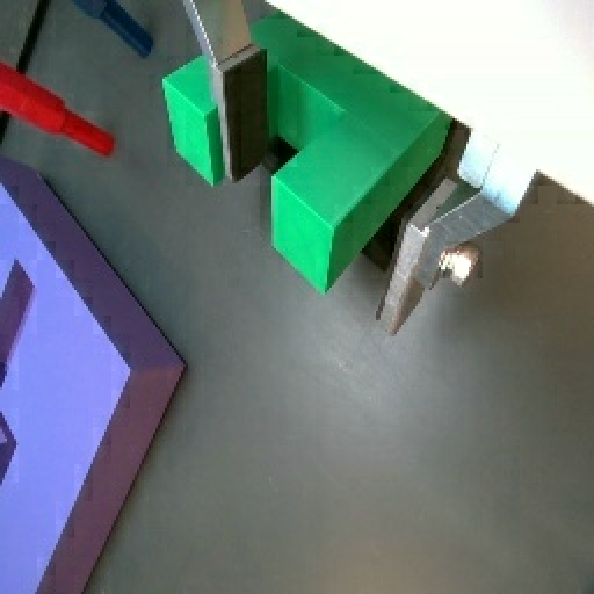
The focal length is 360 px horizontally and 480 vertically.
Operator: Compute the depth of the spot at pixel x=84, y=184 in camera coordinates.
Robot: 32.4 centimetres
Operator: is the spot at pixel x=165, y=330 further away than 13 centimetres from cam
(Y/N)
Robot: Y
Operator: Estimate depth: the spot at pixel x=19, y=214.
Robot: 27.1 centimetres
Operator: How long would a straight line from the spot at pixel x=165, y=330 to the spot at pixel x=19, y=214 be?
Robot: 12.8 centimetres
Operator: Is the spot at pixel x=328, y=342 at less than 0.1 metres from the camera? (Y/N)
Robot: N
